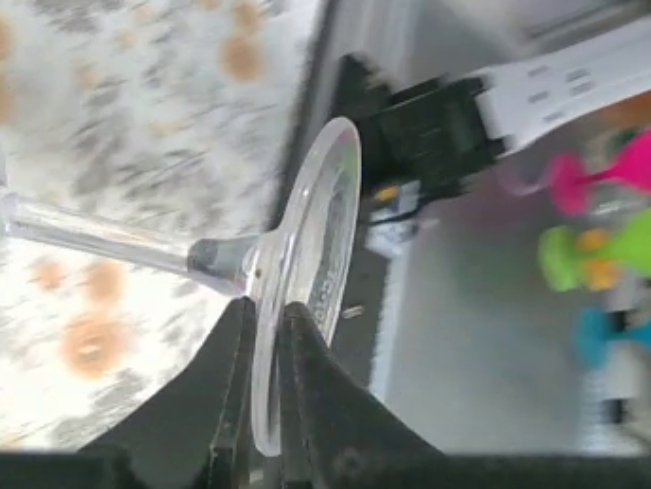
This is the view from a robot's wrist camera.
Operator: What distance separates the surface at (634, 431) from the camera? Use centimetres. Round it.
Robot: That's 94 cm.
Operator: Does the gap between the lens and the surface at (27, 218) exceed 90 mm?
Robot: Yep.
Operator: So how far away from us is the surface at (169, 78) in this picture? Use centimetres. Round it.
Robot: 54 cm, roughly.
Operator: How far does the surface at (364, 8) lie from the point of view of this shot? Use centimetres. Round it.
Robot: That's 71 cm.
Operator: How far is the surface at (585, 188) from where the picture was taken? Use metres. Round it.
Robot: Its depth is about 0.96 m.
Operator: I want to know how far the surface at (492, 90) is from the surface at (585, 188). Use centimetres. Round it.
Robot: Straight line: 48 cm.
